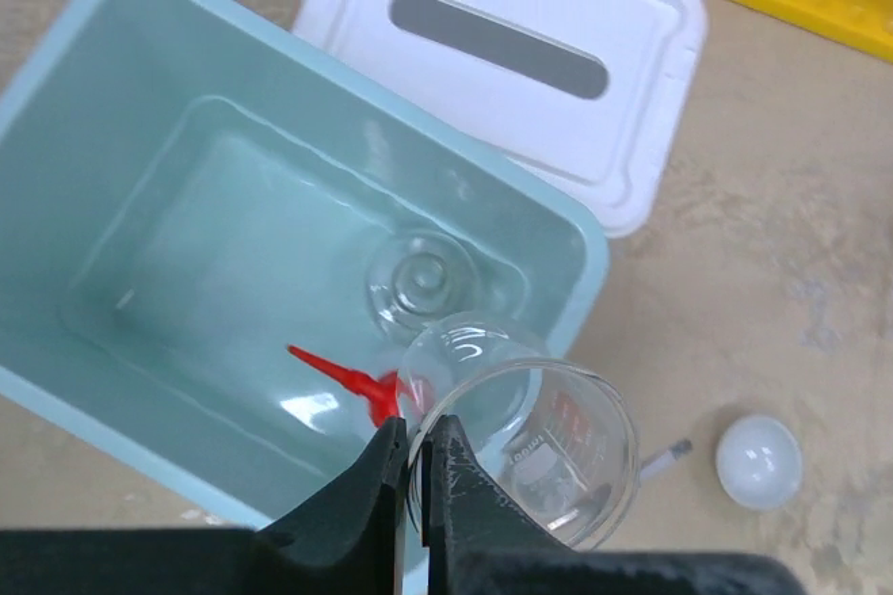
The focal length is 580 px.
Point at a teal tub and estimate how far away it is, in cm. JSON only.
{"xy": [189, 175], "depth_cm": 40.7}
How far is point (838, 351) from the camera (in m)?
0.45
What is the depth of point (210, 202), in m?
0.41
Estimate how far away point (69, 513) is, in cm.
38.9
